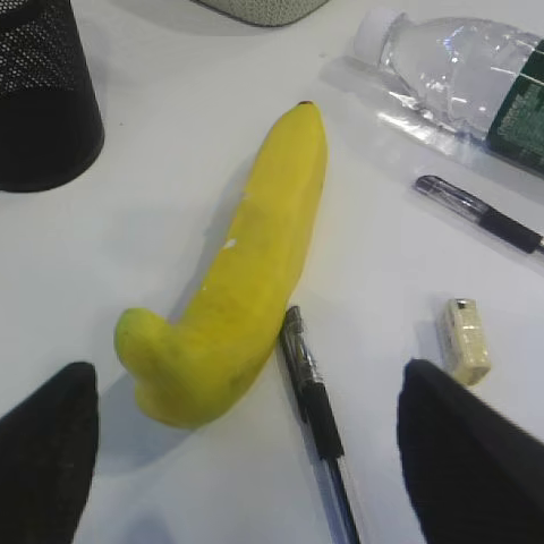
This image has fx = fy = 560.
### To hold on to the bottle at 502,85 for as long as possible while panning, which way should the camera go, right or left?
right

### Suppose a check flags an error unless the bottle at 502,85 sits right of the gripper from the camera's view. Would the check pass?
yes

### If the image were wrongly displayed as its mirror image, which way would one look from the banana at 193,367 to find the pen at 308,388, right or left?
left

### With view-space z negative in front of the camera, would the bottle at 502,85 or the banana at 193,367 have a z of smaller magnitude? Answer the banana at 193,367 or the bottle at 502,85.
the banana

### From the camera's view, would pushing the banana at 193,367 on its right side make it slide toward the pen at 308,388?
no

